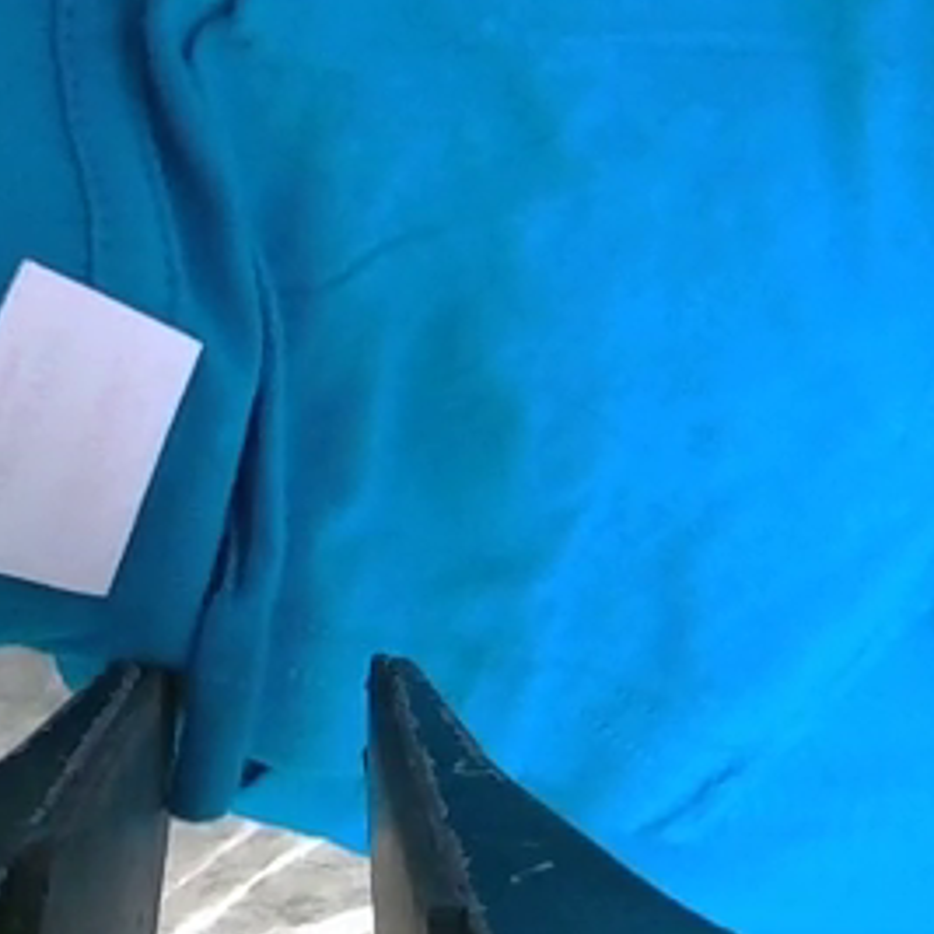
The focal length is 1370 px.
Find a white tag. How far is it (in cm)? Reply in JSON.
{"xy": [75, 393], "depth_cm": 14.3}
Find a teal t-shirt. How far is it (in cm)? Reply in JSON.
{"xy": [774, 176], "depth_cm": 17.6}
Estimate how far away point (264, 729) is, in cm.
19.3
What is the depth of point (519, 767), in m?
0.225
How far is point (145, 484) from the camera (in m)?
0.153
